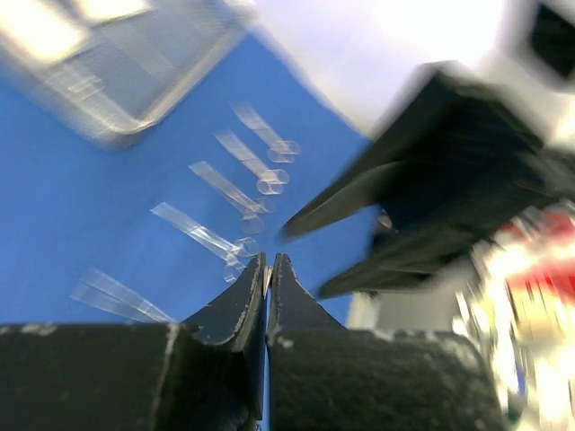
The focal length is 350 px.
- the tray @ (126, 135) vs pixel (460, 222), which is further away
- the tray @ (126, 135)
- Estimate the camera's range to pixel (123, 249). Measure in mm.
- approx. 424 mm
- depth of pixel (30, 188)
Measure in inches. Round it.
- approx. 15 in
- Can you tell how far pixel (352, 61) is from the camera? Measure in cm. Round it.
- approx. 74 cm
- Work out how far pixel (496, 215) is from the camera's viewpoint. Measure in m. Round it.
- approx. 0.17 m
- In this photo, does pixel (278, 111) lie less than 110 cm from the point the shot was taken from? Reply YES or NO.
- YES
